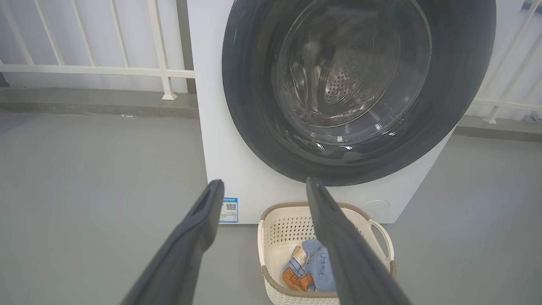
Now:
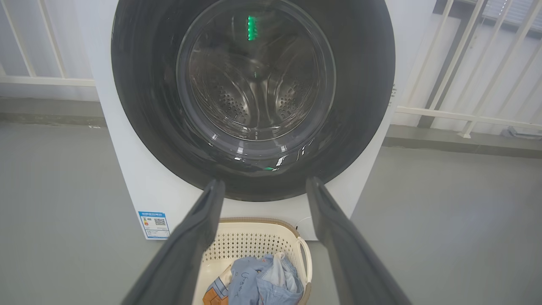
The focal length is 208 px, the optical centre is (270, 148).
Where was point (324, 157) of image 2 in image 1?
[405, 144]
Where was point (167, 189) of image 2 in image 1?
[244, 176]
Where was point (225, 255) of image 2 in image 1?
[292, 237]
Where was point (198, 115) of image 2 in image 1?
[285, 103]
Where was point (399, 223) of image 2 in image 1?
[442, 205]
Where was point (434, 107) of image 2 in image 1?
hidden
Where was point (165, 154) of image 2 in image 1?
[257, 142]
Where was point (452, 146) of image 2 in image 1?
[477, 131]
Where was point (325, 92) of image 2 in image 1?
[413, 81]
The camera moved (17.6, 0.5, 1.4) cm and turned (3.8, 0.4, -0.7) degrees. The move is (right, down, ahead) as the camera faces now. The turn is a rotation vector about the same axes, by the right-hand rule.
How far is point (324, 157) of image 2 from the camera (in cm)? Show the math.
Match in image 1: (405, 144)
Lens distortion: small
With the camera's turn undone = (405, 144) rotated by (-3.8, -0.4, 0.7) degrees = (403, 159)
Parallax in x = 403 - 324 = 79 px
Pixels from centre = 403 - 270 = 133 px
Depth = (focal length · move right - pixels from centre · move ahead) / parallax = (208 · 17.6 - 133 · 1.4) / 79 = (3660.8 - 186.2) / 79 = 3474.6 / 79 = 44.0 cm
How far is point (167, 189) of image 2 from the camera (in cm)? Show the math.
Match in image 1: (244, 176)
Lens distortion: small
With the camera's turn undone = (244, 176) rotated by (-3.8, -0.4, 0.7) degrees = (242, 190)
Parallax in x = 242 - 167 = 75 px
Pixels from centre = 242 - 270 = -28 px
Depth = (focal length · move right - pixels from centre · move ahead) / parallax = (208 · 17.6 - (-28) · 1.4) / 75 = (3660.8 - (-39.2)) / 75 = 3700 / 75 = 49.3 cm
